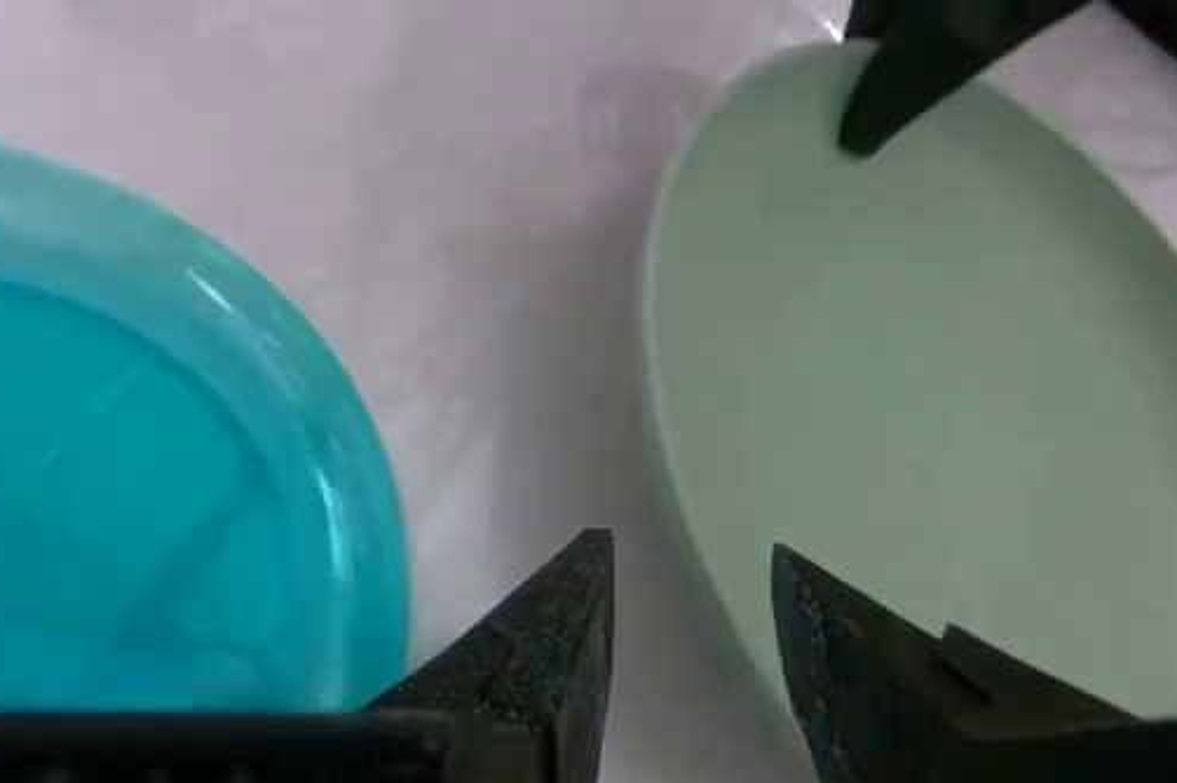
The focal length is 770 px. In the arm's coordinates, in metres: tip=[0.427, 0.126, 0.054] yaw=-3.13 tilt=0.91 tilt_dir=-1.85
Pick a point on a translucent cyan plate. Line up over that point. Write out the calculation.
Translucent cyan plate: pixel (127, 523)
Going straight down, the gripper lands at: (583, 630)
Error right in the picture ≈ -0.081 m
Error up in the picture ≈ 0.010 m
Picture right, in the arm's axes = (cos(yaw), sin(yaw)) = (cos(-3.13), sin(-3.13)) = (-1.000, -0.012)
Picture up, in the arm's axes = (-sin(yaw), cos(yaw)) = (0.012, -1.000)
Move = error right · picture right + error up · picture up = -0.081 · (-1.000, -0.012) + 0.010 · (0.012, -1.000) = (0.081, -0.009) m
Goal = tip + move = (0.427, 0.126) + (0.081, -0.009) = (0.508, 0.117) m
Distance to move = √(0.081² + (-0.009)²) = 0.081 m
Lined up before moving (within 0.02 m)? 0.081 ≥ 0.02, so no
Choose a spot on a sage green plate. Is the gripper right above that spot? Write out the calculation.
Sage green plate: pixel (957, 406)
Going straight down, the gripper lands at: (583, 630)
Error right in the picture ≈ 0.106 m
Error up in the picture ≈ 0.071 m
Picture right, in the arm's axes = (cos(yaw), sin(yaw)) = (cos(-3.13), sin(-3.13)) = (-1.000, -0.012)
Picture up, in the arm's axes = (-sin(yaw), cos(yaw)) = (0.012, -1.000)
Move = error right · picture right + error up · picture up = 0.106 · (-1.000, -0.012) + 0.071 · (0.012, -1.000) = (-0.105, -0.072) m
Goal = tip + move = (0.427, 0.126) + (-0.105, -0.072) = (0.322, 0.054) m
Distance to move = √((-0.105)² + (-0.072)²) = 0.127 m
Lined up (within 0.02 m)? 0.127 ≥ 0.02, so no
